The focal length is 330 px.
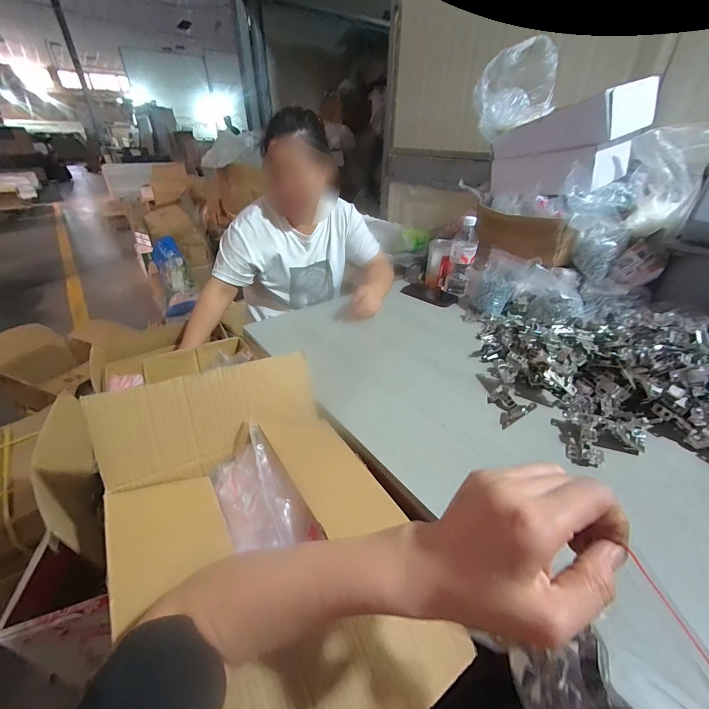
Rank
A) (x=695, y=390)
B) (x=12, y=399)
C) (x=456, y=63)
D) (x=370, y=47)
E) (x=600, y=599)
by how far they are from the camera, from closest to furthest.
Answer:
(x=600, y=599), (x=695, y=390), (x=456, y=63), (x=12, y=399), (x=370, y=47)

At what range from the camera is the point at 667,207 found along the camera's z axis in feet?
2.553

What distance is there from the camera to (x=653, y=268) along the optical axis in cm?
75.5

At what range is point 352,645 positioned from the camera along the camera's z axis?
32.1 cm

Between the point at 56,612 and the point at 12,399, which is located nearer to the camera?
the point at 56,612

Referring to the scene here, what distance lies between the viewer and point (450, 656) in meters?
0.349

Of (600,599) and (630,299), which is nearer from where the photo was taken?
(600,599)

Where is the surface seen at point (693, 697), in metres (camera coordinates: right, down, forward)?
(0.185, 0.187, 0.180)

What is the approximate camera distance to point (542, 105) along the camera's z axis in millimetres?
861

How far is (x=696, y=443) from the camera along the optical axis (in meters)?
0.520

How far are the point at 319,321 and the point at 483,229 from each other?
0.577 metres

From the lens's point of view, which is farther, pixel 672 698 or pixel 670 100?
pixel 670 100

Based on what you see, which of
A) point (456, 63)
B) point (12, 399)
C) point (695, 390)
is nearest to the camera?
point (695, 390)

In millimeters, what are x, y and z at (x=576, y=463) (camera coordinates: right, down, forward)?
(335, 164, 498)

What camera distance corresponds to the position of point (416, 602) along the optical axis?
20.3 cm

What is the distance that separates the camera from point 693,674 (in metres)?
0.179

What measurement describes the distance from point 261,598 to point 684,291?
98.8 centimetres

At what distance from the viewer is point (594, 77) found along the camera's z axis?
34.82 inches

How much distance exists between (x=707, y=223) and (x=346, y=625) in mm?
959

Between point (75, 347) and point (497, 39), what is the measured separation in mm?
2133

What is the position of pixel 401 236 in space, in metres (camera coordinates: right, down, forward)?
(0.179, -0.452, 1.269)

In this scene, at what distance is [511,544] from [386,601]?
0.299ft

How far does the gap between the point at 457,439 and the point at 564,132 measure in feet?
2.575
